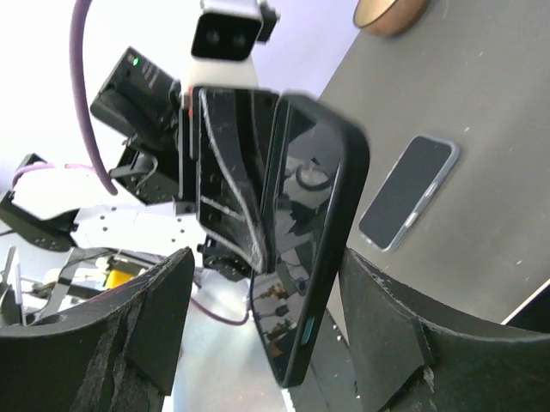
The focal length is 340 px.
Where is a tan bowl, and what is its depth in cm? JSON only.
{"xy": [382, 17], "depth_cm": 52.1}
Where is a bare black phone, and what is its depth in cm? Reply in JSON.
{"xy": [320, 156], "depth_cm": 13.1}
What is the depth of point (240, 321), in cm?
64.6
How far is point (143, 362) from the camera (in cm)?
8.9
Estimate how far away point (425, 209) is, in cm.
39.0
